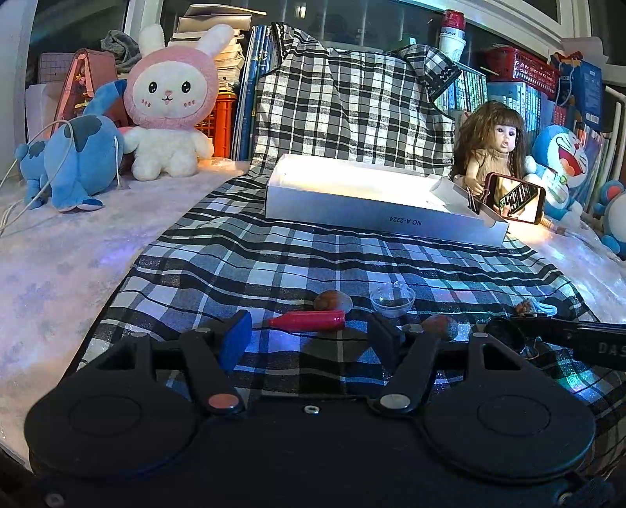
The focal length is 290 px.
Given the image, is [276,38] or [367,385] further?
[276,38]

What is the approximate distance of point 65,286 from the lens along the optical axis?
0.529 feet

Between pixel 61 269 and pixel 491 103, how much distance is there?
0.703m

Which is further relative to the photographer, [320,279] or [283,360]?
[320,279]

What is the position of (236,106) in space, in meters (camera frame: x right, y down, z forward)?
(-0.149, -0.281, 0.525)

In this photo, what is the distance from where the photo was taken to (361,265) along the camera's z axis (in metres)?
0.238

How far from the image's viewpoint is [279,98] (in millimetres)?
482

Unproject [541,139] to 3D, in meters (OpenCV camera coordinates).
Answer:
(0.533, -0.248, 0.486)

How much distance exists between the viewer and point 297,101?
0.488m

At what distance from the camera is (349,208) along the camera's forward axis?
11.71 inches

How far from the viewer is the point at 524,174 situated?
491 millimetres

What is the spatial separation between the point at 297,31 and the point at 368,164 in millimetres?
334

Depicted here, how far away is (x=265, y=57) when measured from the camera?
1.554 ft

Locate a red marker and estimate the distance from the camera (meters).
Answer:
(307, 321), 0.165 meters

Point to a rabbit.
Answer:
(168, 106)

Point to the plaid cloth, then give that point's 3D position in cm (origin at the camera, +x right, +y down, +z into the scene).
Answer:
[274,266], at (-2.9, 1.6, 22.6)

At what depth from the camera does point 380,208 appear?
29.7cm

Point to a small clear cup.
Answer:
[392,301]

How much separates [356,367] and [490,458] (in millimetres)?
113

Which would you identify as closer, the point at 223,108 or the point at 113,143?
the point at 113,143

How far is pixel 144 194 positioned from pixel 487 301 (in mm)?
411
